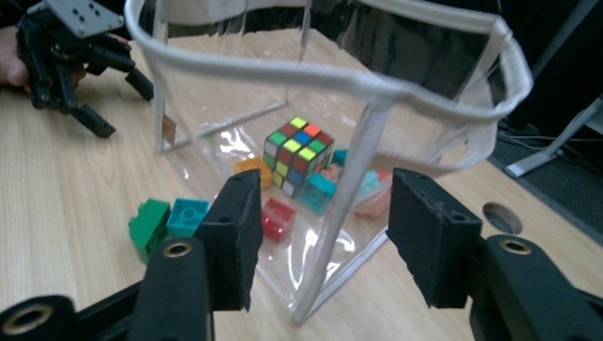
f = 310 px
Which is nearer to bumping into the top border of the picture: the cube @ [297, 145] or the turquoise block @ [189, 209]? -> The cube
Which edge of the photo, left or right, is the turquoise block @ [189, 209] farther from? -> Right
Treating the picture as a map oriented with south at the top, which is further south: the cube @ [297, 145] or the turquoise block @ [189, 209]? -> The cube
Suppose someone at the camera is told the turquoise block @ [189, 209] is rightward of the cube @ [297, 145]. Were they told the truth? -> No
